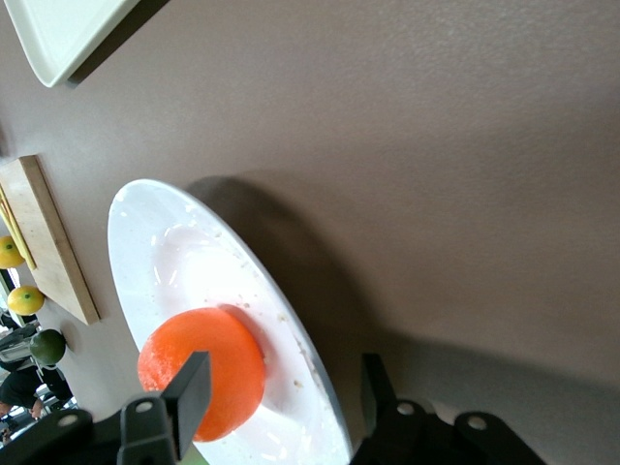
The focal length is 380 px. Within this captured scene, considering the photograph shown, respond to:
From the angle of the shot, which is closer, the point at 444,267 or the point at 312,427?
the point at 444,267

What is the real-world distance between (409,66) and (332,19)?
0.107ft

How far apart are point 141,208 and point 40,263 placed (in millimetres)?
531

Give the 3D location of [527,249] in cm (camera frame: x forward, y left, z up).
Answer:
(10.6, -6.1, -0.4)

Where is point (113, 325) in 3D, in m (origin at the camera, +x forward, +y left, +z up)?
(0.473, 0.253, -0.116)

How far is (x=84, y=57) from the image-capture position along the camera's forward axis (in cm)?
24.1

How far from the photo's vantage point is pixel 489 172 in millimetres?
106

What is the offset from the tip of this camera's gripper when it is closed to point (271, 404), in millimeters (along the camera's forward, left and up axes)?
(76, 15, -50)

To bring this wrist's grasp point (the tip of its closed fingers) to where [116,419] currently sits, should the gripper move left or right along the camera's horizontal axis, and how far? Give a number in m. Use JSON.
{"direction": "left", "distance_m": 0.049}

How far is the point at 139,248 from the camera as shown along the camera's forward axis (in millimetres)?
246

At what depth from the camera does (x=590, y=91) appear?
0.085 meters

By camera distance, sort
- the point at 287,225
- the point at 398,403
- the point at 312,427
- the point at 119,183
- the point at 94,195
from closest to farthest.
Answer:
the point at 398,403 → the point at 287,225 → the point at 312,427 → the point at 119,183 → the point at 94,195

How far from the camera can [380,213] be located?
137mm

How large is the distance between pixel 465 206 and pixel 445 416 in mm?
88

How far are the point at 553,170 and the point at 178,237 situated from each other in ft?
0.646

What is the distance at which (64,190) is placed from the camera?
1.374 feet

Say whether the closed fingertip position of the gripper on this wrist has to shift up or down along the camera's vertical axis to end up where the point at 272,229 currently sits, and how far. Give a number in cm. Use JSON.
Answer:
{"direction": "up", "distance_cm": 6.2}

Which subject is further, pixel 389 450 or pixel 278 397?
pixel 278 397

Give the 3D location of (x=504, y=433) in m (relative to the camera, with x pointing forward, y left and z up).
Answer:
(0.099, -0.051, -0.053)

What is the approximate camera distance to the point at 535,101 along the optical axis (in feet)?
0.306

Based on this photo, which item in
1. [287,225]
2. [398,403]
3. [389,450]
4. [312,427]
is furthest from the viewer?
[312,427]

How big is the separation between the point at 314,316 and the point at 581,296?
0.369 ft

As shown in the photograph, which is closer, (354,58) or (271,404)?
(354,58)

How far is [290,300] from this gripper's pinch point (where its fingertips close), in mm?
39

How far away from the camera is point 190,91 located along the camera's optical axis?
0.191 meters

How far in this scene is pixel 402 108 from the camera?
11.7 cm

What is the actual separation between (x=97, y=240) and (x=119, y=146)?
6.54 inches
